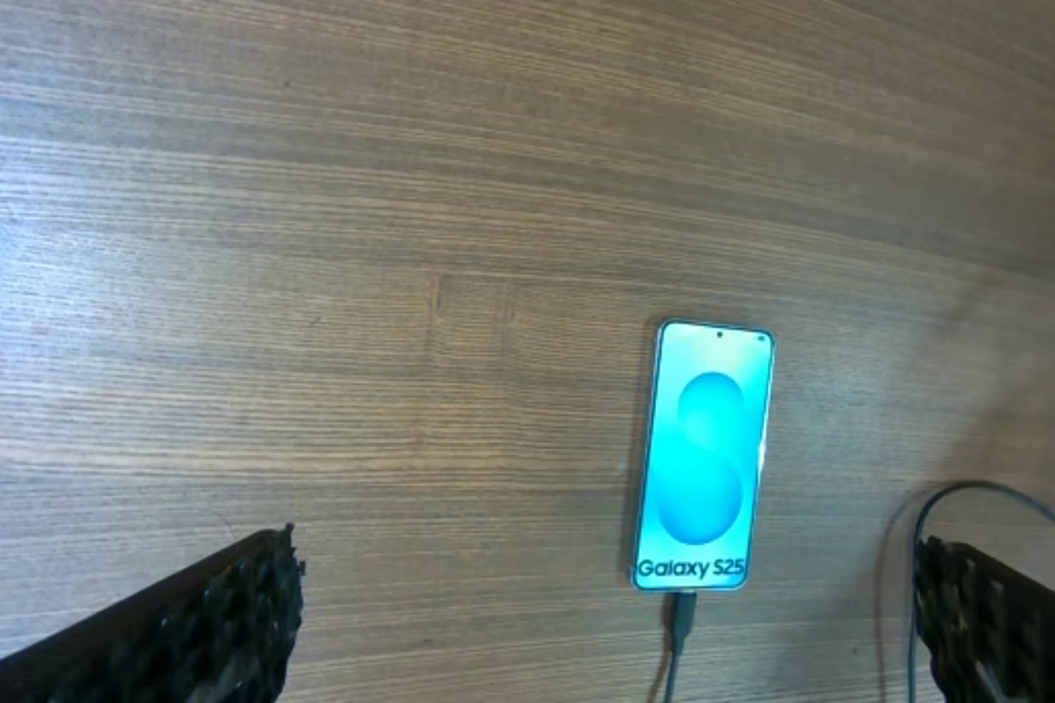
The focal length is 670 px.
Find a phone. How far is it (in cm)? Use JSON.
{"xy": [713, 355], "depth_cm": 36.4}
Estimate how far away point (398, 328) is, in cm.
31.4
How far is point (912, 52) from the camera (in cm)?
41.3
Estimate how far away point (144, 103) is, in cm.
27.5
